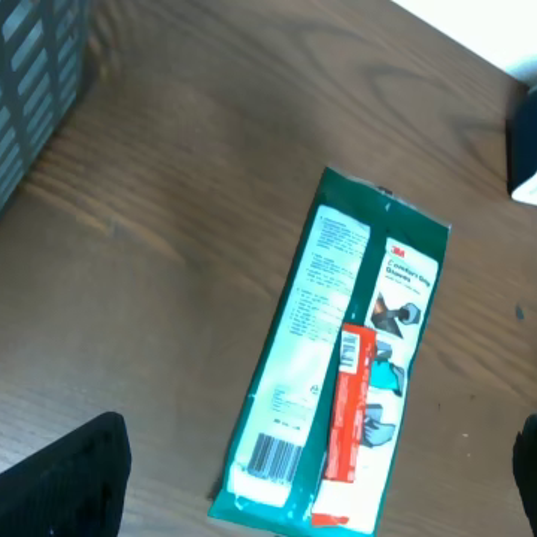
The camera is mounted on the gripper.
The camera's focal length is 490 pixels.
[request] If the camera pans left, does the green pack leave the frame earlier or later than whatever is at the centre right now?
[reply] earlier
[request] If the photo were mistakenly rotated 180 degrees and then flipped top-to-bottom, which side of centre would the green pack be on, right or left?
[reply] left
